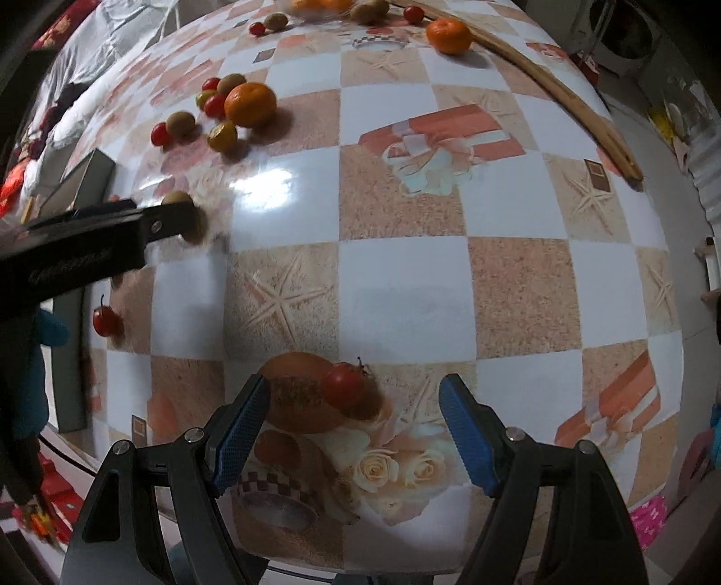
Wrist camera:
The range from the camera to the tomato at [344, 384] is 12 cm.
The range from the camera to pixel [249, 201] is 15 cm.
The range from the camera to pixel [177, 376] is 14 cm.
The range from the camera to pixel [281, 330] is 14 cm.
